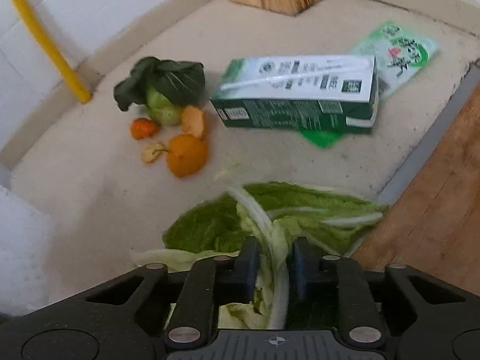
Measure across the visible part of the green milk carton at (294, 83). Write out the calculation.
Physical size ≈ 6.4 cm
Endpoints: (293, 130), (295, 56)
Size in pixels = √((295 - 293)² + (130 - 56)²) = 74 px
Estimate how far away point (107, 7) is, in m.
0.374
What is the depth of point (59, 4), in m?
0.313
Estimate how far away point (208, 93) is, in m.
0.318
